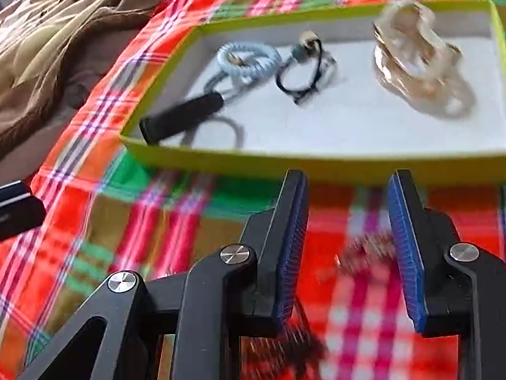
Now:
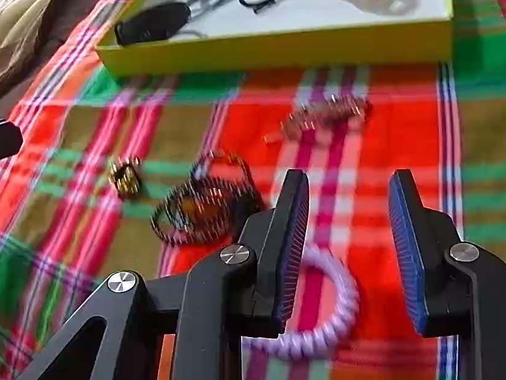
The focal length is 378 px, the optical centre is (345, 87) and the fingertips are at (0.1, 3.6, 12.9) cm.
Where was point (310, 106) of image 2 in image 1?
[365, 239]
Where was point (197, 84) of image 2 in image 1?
[237, 192]
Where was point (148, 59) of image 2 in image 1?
[178, 159]
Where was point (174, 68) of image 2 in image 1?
[209, 169]
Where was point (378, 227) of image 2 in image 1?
[436, 371]
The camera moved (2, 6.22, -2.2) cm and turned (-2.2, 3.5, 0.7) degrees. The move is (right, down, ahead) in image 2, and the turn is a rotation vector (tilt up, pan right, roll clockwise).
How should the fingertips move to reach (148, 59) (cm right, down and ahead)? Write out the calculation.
In image 1: (178, 159)
Lens distortion: too large to triangulate
Estimated depth ≈ 25.5 cm
Right of the camera ≈ -14.7 cm
Down from the camera ≈ -2.1 cm
From the fingertips = (right, down, depth) - fingertips = (-14.7, -2.1, 25.5) - (0.1, 3.6, 12.9) = (-14.8, -5.7, 12.6) cm
Would the fingertips close on that exact spot? no
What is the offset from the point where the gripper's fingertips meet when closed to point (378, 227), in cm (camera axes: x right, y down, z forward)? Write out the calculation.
In image 1: (436, 371)
Lens distortion: too large to triangulate
Estimated depth ≈ 16.2 cm
Right of the camera ≈ 1.5 cm
Down from the camera ≈ 6.3 cm
From the fingertips = (right, down, depth) - fingertips = (1.5, 6.3, 16.2) - (0.1, 3.6, 12.9) = (1.4, 2.7, 3.3) cm
Would the fingertips close on that exact spot? no
